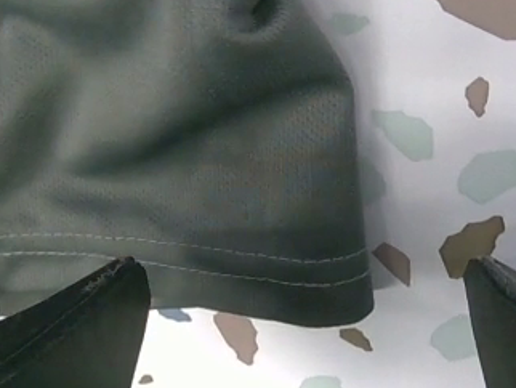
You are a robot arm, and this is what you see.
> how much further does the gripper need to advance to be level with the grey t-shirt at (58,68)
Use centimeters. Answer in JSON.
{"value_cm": 4.4}
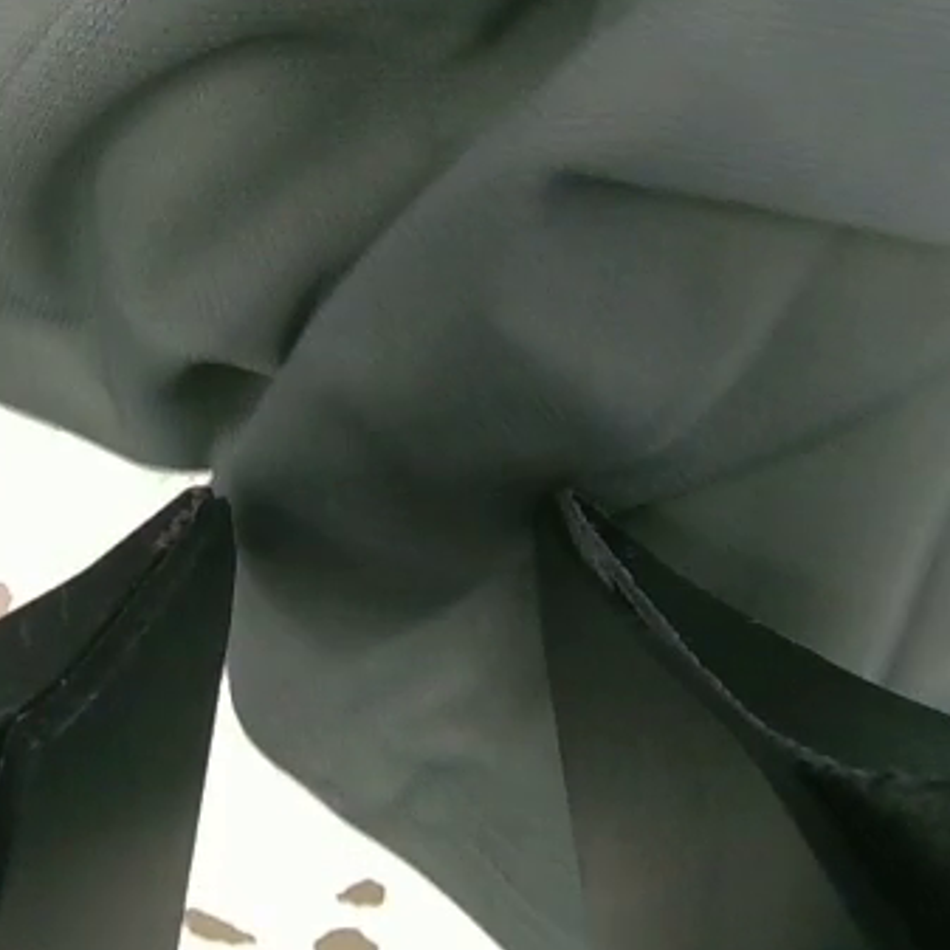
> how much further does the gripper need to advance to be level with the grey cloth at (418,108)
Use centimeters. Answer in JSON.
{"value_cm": 3.5}
